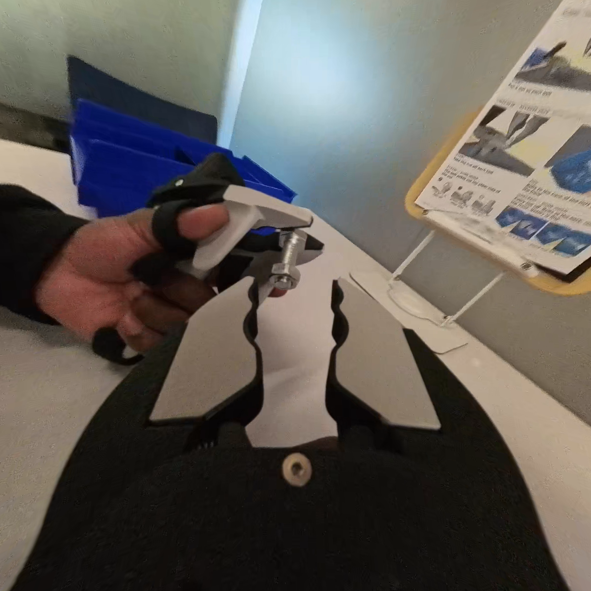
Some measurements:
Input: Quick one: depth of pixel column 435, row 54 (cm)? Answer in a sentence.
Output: In this image, the depth of pixel column 435, row 54 is roughly 53.3cm.
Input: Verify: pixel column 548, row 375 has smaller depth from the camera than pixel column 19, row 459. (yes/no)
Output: no
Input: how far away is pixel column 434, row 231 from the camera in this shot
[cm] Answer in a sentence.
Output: Pixel column 434, row 231 lies at roughly 50.2cm from the camera.
